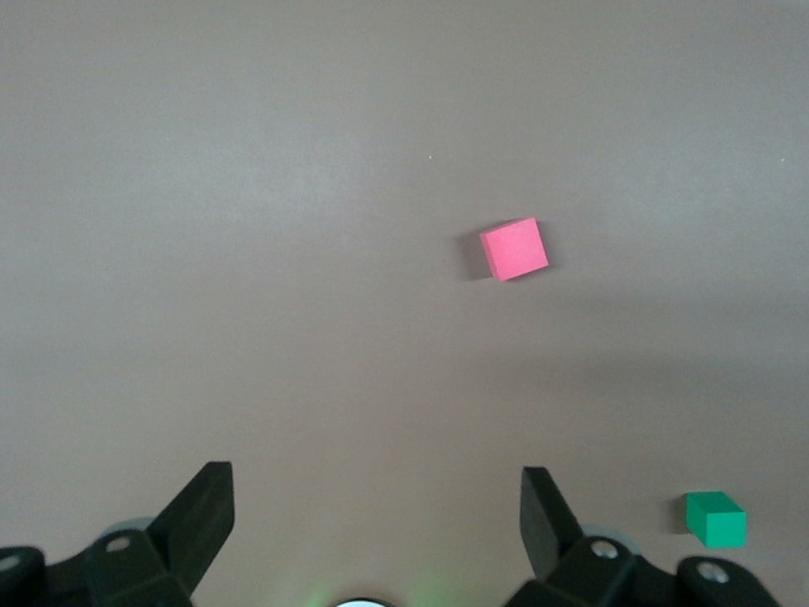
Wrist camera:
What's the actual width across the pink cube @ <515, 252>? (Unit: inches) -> 2.6in
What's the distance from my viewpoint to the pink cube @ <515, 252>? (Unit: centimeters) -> 56.9cm
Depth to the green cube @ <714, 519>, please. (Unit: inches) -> 24.7in
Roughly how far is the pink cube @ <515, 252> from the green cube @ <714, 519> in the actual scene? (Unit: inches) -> 17.2in
